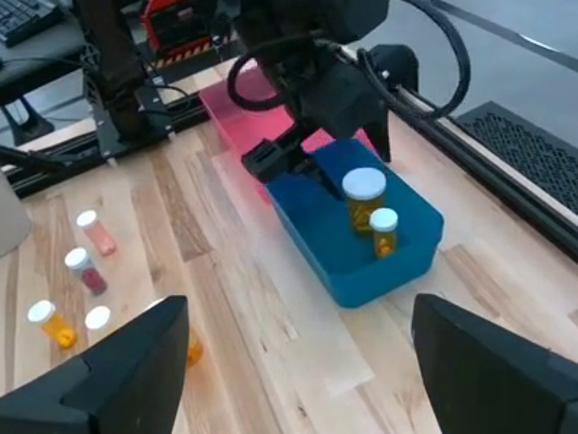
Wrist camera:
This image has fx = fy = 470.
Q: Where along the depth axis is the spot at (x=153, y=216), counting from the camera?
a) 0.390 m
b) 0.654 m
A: b) 0.654 m
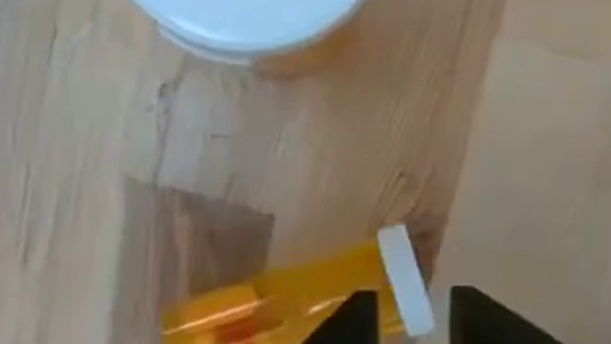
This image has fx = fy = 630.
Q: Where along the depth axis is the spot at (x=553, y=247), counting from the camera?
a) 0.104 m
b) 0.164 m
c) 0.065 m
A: b) 0.164 m
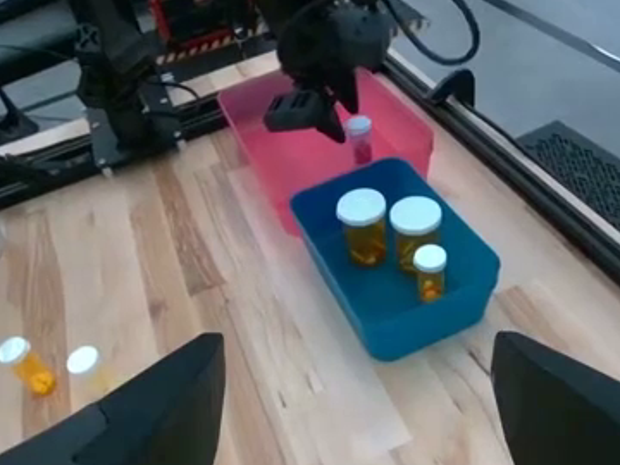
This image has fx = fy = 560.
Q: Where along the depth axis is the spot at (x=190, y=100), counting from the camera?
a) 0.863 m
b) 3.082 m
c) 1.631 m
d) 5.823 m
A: a) 0.863 m
